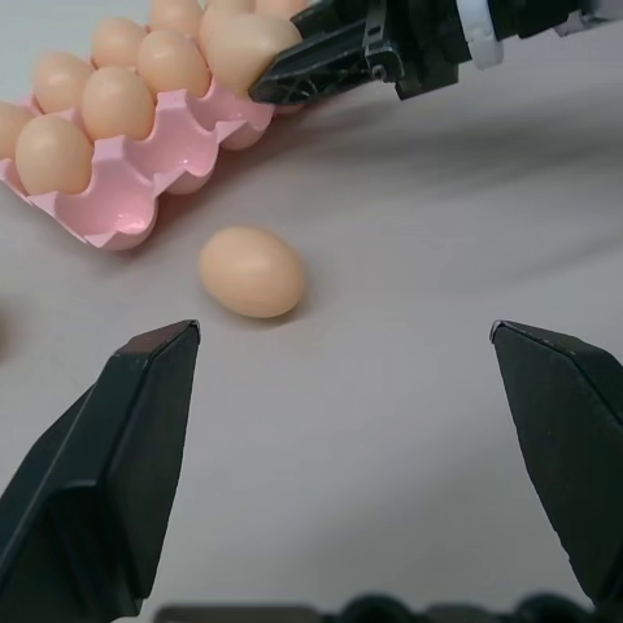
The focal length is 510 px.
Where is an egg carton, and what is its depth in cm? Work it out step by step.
Position in the image: (110, 217)
Opposite edges: (46, 211), (270, 120)
Size in pixels = √((270 - 46)² + (211 - 120)²) = 242 px
Actual size ≈ 12.8 cm
Distance = focal length · actual size / size in pixels = 510 · 12.8 / 242 = 27.0 cm
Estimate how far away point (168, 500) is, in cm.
7.9
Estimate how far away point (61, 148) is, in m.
0.258
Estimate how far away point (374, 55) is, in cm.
21.3
